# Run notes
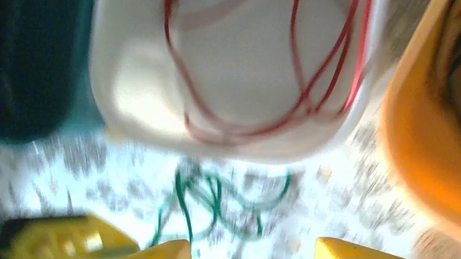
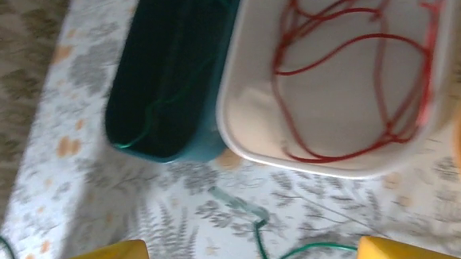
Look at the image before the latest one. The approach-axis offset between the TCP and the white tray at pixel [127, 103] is 117 millimeters.
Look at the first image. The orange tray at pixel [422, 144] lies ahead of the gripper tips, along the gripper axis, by 99 millimeters.
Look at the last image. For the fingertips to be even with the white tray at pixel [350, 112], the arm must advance 177 millimeters.
